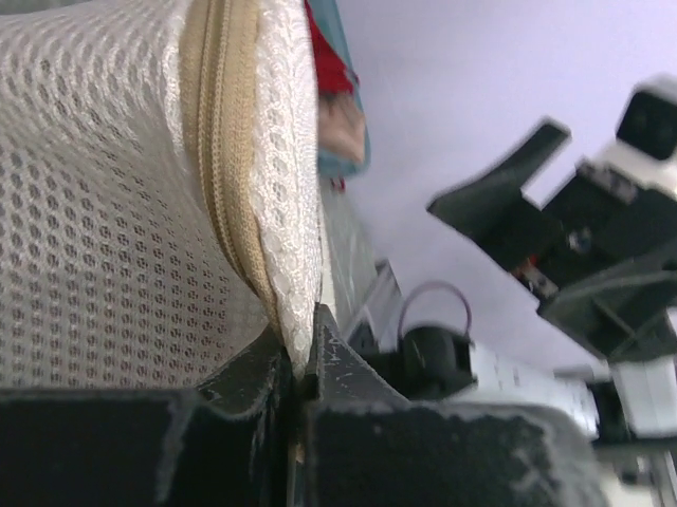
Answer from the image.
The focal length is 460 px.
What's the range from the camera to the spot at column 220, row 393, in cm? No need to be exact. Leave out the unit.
8

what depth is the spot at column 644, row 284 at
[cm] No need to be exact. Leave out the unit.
26

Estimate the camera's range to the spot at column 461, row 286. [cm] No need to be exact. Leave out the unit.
78

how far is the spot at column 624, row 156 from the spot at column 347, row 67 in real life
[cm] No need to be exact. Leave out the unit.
41

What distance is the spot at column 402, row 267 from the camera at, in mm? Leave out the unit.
808

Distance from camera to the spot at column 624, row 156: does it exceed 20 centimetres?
yes

